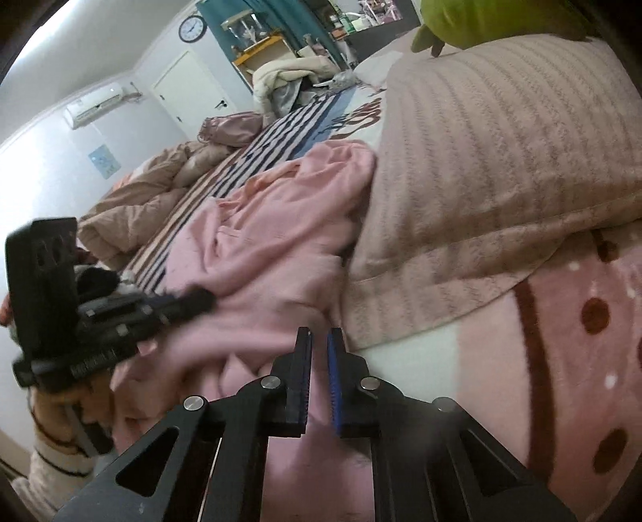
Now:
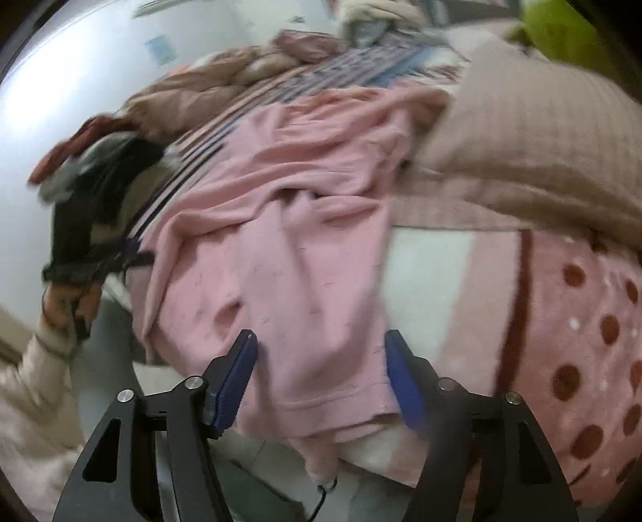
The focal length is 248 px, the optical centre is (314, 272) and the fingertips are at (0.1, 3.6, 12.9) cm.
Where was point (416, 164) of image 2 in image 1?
[356, 254]
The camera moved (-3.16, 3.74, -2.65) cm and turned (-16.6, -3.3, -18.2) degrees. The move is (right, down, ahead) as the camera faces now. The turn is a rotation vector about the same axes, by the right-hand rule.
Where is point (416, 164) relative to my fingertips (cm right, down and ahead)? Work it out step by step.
In image 1: (356, 254)
Lens distortion: too large to triangulate
Depth ≈ 15.2 cm
Right of the camera ≈ 7.1 cm
Down from the camera ≈ -7.6 cm
From the fingertips = (right, down, depth) - fingertips = (7.1, -7.6, 15.2) - (0.1, 3.6, 12.9) = (7.0, -11.2, 2.3) cm
If I closed now, would that point be between the fingertips? no
